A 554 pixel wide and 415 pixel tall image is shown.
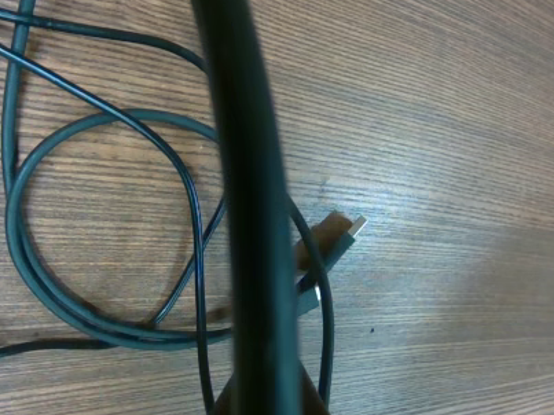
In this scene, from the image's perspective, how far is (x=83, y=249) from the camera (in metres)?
0.170

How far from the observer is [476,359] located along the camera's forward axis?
0.997ft

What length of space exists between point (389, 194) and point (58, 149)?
0.164 m

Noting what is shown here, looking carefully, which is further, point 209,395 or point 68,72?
point 209,395

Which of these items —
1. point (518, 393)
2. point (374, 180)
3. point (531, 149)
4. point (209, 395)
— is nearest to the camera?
point (209, 395)

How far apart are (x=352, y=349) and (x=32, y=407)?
0.157 m

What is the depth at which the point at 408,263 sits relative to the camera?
10.18 inches

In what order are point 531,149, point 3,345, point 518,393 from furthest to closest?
point 518,393, point 531,149, point 3,345

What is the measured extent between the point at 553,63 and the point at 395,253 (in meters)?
0.183

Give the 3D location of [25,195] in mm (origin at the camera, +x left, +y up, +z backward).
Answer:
(90, 4, -158)

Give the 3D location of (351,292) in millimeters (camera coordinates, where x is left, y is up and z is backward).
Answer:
(-40, -46, -239)

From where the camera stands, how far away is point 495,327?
0.310 meters

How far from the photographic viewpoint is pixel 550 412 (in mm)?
367

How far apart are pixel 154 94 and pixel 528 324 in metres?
0.313

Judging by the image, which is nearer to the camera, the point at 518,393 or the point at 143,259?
the point at 143,259

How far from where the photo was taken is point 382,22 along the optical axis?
8.98 inches

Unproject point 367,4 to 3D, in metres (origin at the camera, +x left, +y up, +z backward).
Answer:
(-0.045, 0.100, -0.222)

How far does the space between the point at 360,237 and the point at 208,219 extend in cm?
8.7

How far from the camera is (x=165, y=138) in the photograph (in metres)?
0.180

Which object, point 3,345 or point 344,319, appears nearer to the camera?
point 3,345

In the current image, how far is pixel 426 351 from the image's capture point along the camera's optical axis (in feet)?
0.908

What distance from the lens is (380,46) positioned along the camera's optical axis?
229 millimetres

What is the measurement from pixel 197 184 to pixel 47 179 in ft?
0.187
